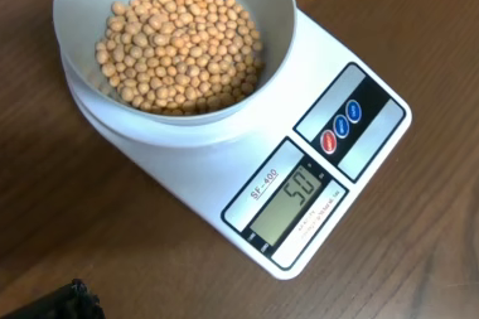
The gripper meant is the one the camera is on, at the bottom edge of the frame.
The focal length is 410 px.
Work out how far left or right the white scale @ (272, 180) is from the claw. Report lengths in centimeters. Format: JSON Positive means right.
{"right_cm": -1.7}

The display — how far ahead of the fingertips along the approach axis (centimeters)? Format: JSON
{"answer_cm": 15.6}

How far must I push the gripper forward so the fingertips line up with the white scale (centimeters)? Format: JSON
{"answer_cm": 16.0}

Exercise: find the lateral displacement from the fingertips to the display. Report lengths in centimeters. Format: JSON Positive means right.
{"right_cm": -0.5}

